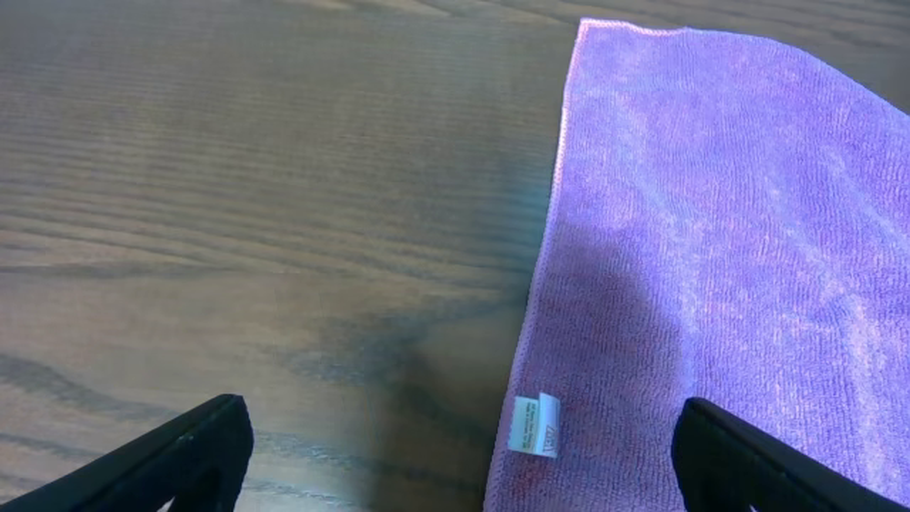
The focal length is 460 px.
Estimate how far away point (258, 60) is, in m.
0.268
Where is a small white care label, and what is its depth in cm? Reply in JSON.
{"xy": [535, 417], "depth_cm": 18.7}
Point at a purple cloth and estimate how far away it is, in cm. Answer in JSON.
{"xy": [721, 286], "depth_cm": 21.3}
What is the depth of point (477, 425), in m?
0.186
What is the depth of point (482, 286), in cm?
21.1
